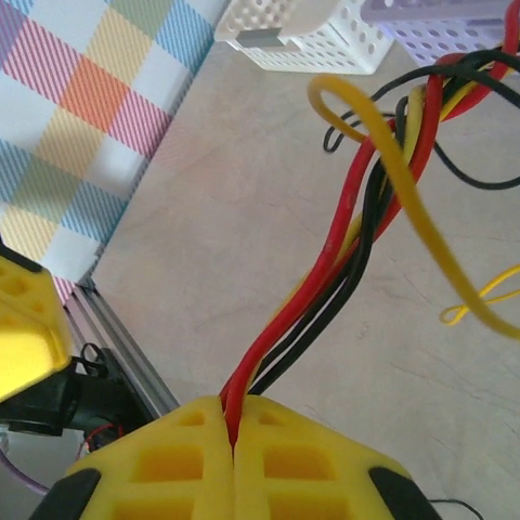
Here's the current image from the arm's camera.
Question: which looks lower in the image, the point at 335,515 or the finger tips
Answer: The point at 335,515

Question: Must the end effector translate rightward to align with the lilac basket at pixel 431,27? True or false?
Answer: True

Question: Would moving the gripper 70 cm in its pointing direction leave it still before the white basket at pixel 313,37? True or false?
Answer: False

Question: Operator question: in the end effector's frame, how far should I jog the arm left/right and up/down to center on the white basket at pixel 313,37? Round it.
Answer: 3 in to the right, 3 in up

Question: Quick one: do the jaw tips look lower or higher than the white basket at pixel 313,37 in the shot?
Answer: Lower

